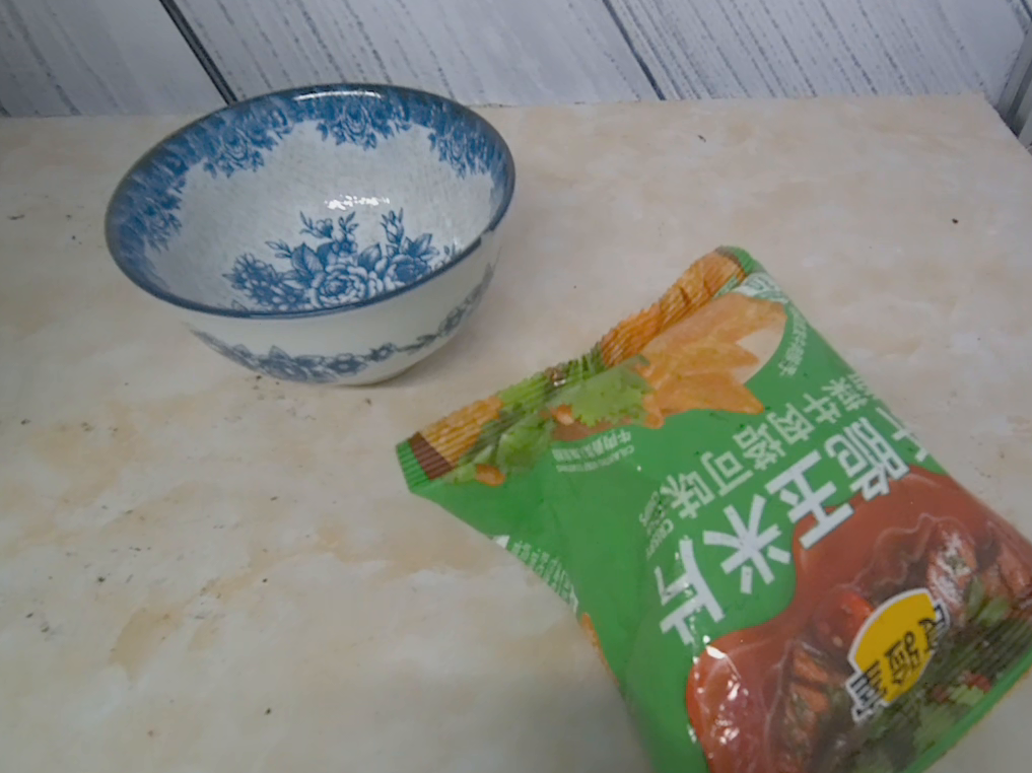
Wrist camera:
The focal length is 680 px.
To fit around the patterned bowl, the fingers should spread one hundred sixteen millimetres.
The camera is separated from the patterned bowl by two hundred forty-nine millimetres.
